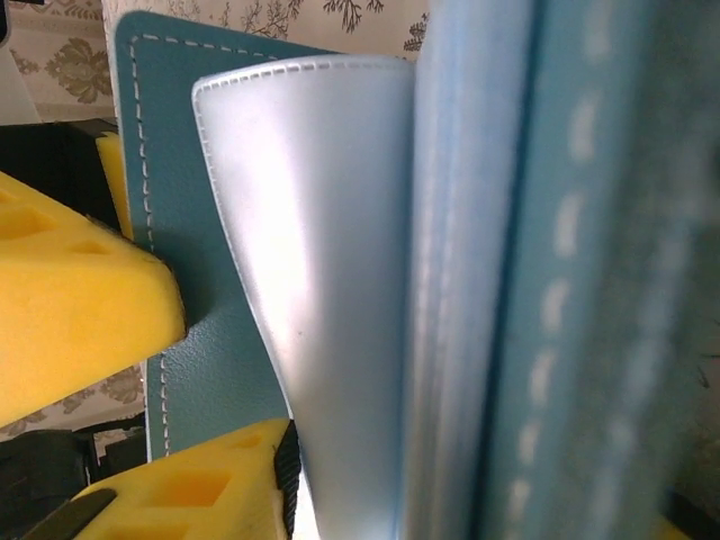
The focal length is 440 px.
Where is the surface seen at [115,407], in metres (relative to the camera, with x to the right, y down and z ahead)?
(-0.363, 0.202, 0.637)

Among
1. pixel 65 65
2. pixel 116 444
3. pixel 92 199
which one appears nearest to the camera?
pixel 92 199

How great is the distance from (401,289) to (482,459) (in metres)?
0.031

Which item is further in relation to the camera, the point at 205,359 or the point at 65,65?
the point at 65,65

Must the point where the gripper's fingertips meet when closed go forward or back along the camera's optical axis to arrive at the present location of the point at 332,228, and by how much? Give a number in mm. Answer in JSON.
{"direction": "back", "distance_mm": 21}

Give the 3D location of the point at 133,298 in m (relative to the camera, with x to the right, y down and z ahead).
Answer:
(-0.039, 0.005, 0.074)

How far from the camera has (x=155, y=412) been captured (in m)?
0.091

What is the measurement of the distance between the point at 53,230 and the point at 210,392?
43 mm

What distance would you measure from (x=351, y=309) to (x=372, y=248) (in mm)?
11

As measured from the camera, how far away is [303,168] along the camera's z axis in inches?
2.75

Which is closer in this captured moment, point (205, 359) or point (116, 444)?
point (205, 359)

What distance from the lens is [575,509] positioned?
58mm

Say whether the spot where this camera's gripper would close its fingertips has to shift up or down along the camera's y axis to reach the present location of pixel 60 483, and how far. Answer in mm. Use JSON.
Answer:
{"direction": "down", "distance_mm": 110}

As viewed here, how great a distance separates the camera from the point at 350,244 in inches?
2.89

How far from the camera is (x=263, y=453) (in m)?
0.073

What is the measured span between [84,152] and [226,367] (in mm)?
78

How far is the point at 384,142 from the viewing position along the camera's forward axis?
71 mm

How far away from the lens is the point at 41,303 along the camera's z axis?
6.9cm

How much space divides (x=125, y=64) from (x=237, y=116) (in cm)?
2.5

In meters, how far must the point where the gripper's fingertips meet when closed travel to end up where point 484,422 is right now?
0.034

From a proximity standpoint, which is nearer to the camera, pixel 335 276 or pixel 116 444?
pixel 335 276

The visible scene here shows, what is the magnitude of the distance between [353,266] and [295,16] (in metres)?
0.101

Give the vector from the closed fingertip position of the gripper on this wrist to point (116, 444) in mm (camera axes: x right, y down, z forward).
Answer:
(-196, 103, 250)

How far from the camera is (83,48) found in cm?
49.3

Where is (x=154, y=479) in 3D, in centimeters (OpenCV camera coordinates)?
(-3.1, 3.2, 6.5)

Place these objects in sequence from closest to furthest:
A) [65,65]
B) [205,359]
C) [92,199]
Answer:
[205,359] → [92,199] → [65,65]

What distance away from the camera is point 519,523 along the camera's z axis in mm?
55
